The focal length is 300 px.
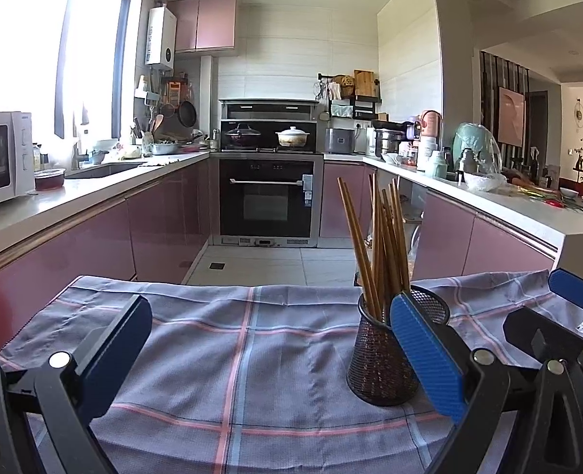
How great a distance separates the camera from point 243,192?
7.760ft

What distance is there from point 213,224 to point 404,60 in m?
2.104

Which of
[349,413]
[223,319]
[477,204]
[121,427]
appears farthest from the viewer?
[477,204]

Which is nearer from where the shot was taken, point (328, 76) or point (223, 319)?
point (223, 319)

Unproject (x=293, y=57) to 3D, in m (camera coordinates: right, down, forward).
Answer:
(0.048, -1.704, 2.477)

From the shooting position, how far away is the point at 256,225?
2473 mm

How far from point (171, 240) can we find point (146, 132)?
1031 millimetres

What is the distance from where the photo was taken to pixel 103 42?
1449mm

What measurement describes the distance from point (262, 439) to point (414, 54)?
2.387 meters

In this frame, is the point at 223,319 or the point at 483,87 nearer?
the point at 223,319

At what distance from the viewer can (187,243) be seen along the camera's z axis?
182.9 cm

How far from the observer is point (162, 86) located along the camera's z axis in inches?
87.83

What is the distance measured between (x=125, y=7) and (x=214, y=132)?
146.0 centimetres

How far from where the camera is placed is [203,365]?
0.288 m

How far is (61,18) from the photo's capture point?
0.925 meters

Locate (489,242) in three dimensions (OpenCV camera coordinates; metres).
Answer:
(0.661, 0.032, 0.835)

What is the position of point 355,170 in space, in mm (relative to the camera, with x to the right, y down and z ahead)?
(516, -527, 2309)

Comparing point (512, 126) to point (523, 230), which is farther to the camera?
point (512, 126)

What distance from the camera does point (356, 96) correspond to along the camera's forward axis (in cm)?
259.9

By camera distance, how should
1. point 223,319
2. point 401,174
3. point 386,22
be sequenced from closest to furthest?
point 223,319
point 401,174
point 386,22

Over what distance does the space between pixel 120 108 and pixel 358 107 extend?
2146 millimetres

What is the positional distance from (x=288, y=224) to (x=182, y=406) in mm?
2262

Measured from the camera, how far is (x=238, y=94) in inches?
101.42
